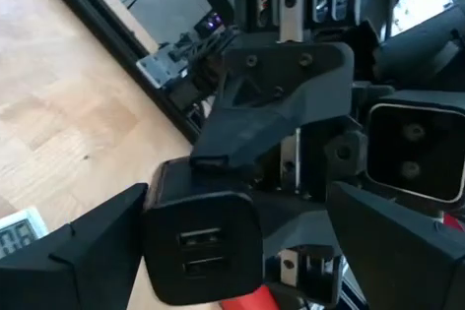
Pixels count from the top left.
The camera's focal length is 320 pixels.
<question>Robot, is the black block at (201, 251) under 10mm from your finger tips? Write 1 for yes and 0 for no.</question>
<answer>0</answer>
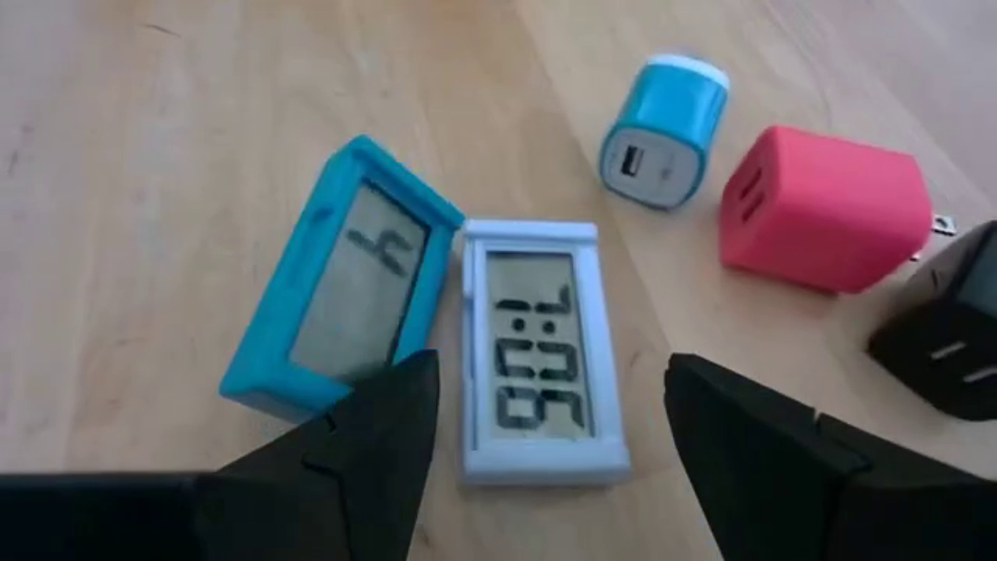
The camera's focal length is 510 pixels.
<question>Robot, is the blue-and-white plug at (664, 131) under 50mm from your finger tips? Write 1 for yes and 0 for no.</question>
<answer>0</answer>
